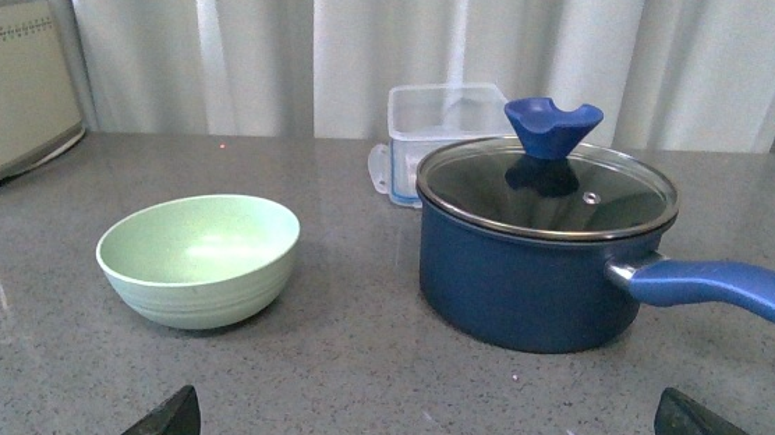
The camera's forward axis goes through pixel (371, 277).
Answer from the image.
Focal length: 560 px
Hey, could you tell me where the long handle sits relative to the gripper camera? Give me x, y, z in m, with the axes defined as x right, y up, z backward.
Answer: (0.166, -0.007, -0.257)
